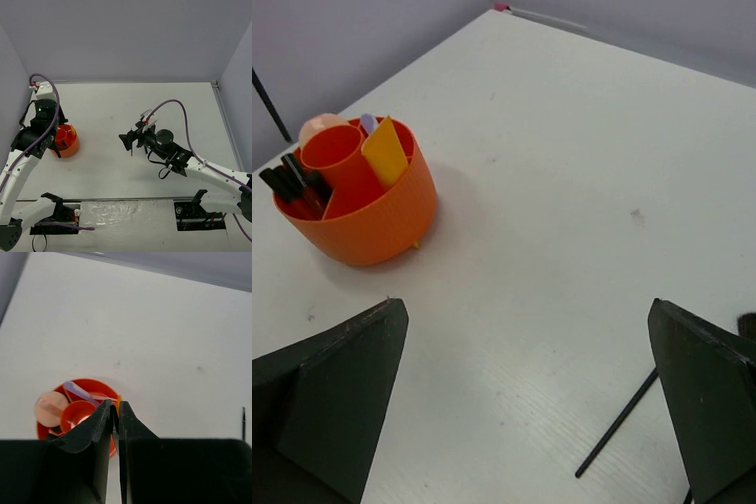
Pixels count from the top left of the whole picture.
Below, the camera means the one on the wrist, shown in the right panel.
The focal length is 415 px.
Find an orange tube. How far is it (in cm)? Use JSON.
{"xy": [387, 152], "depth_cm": 36.7}
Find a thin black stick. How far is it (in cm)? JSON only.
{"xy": [616, 424], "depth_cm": 31.9}
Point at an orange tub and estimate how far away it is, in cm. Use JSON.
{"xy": [364, 210], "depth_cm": 37.1}
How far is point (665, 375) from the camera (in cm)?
13.0
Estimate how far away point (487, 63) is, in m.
0.65
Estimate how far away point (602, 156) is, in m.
0.49
